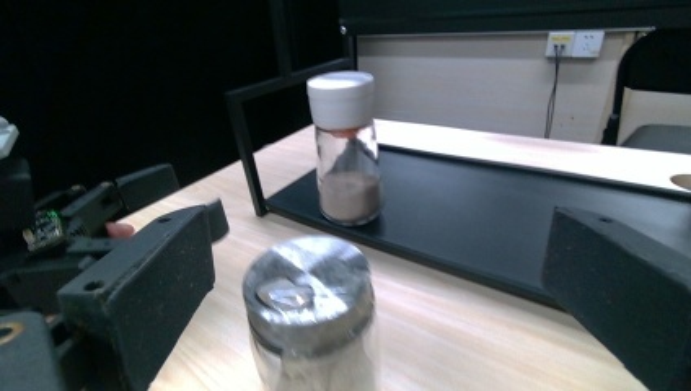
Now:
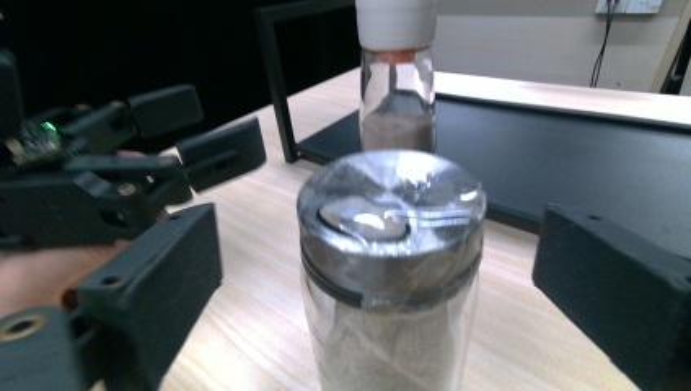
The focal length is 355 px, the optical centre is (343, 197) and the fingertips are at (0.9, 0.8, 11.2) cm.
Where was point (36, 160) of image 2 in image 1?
[44, 246]
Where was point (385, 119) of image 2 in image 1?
[338, 182]
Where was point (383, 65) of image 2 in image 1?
[333, 141]
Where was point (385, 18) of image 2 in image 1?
[332, 106]
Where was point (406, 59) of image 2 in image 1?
[351, 135]
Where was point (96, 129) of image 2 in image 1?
[89, 208]
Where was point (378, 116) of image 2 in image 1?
[333, 180]
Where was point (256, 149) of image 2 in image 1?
[220, 222]
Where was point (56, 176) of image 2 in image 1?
[61, 261]
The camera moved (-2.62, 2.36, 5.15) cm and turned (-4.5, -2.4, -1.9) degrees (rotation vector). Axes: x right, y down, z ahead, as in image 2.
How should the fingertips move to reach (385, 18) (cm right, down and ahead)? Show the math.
In image 1: (332, 106)
Lens distortion: small
Without the rotation = (332, 106) rotated by (4.5, 2.4, 1.9) degrees = (350, 76)
Shift in y = 76 − 18 = 58 px
Pixels from centre = 76 − 197 = -121 px
Depth = (focal length × move down − pixels from centre × move ahead) ÷ shift = (355 × 2.36 − (-121) × 5.15) ÷ 58 = (837.8 − (-623.15)) ÷ 58 = 1460.95 ÷ 58 = 25.2 cm
Right of the camera = (x − centre x) × depth ÷ focal length = (385 − 343) × 25.2 ÷ 355 = 3.0 cm
Down from the camera = (y − centre y) × depth ÷ focal length = (18 − 197) × 25.2 ÷ 355 = -12.7 cm
From the fingertips = (right, down, depth) − fingertips = (3.0, -12.7, 25.2) − (0.9, 0.8, 11.2) = (2.1, -13.5, 14.0) cm
Would the fingertips close on that exact spot? no
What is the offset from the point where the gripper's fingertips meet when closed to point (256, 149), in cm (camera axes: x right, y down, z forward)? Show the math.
In image 1: (220, 222)
Lens distortion: small
Without the rotation = (220, 222) rotated by (4.5, 2.4, 1.9) degrees = (236, 190)
Shift in y = 190 − 149 = 41 px
Pixels from centre = 190 − 197 = -7 px
Depth = (focal length × move down − pixels from centre × move ahead) ÷ shift = (355 × 2.36 − (-7) × 5.15) ÷ 41 = (837.8 − (-36.05)) ÷ 41 = 873.85 ÷ 41 = 21.3 cm
Right of the camera = (x − centre x) × depth ÷ focal length = (256 − 343) × 21.3 ÷ 355 = -5.2 cm
Down from the camera = (y − centre y) × depth ÷ focal length = (149 − 197) × 21.3 ÷ 355 = -2.9 cm
From the fingertips = (right, down, depth) − fingertips = (-5.2, -2.9, 21.3) − (0.9, 0.8, 11.2) = (-6.1, -3.7, 10.1) cm
Would the fingertips close on that exact spot? no
